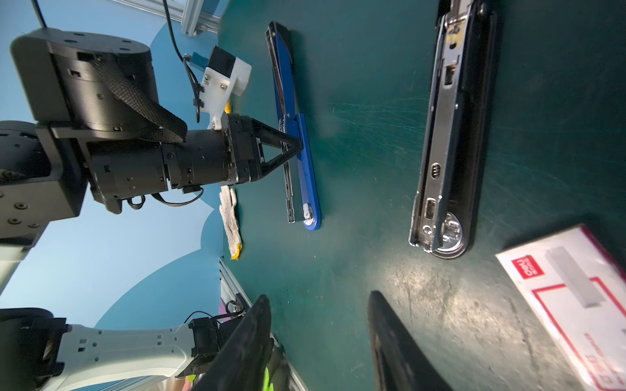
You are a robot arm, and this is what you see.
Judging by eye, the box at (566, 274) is 10.9 cm from the camera.
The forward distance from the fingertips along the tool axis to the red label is 2.4 cm.
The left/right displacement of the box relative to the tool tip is 12.6 cm right.
